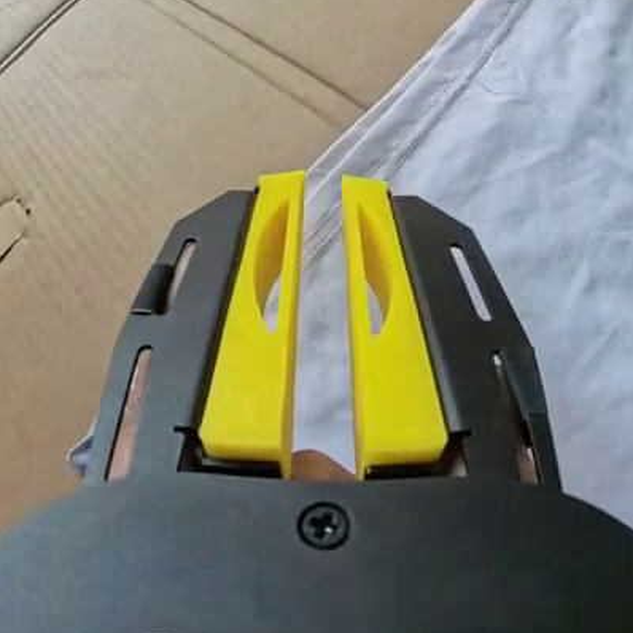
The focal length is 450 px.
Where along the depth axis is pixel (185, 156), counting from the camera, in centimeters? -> 29.7 centimeters
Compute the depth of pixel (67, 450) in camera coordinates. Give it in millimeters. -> 280 millimeters
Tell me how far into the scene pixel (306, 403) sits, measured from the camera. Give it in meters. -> 0.251 meters
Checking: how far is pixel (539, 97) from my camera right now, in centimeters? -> 25.2 centimeters
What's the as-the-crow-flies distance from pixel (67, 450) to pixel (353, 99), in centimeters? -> 31.4 centimeters
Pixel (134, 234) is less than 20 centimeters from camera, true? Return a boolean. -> false
